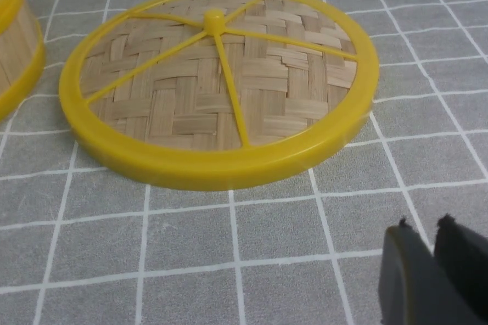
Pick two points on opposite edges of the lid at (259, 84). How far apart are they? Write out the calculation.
True size: about 21.2 cm
Endpoints: (61, 105), (378, 72)
Size in pixels = sqrt((378 - 61)^2 + (105 - 72)^2) = 319 px
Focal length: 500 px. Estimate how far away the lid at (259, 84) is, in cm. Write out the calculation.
Distance from the camera = focal length * true size / size in pixels = 500 * 21.2 / 319 = 33.2 cm
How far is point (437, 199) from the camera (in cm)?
27.4
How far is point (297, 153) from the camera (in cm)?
28.4
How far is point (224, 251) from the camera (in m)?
0.258
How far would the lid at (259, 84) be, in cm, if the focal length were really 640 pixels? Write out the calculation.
Distance from the camera = focal length * true size / size in pixels = 640 * 21.2 / 319 = 42.5 cm
